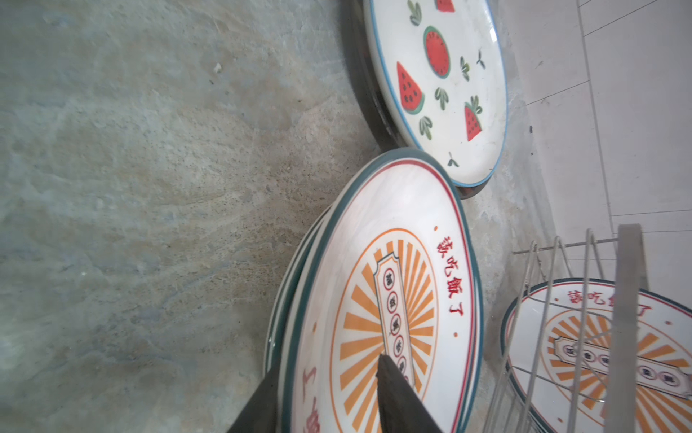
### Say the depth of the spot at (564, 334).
258 millimetres from the camera.

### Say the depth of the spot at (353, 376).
136 millimetres from the camera.

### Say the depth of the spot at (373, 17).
142 millimetres from the camera.

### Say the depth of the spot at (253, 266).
128 millimetres from the camera.

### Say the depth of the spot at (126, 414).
97 millimetres from the camera.

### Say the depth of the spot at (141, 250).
101 millimetres from the camera.

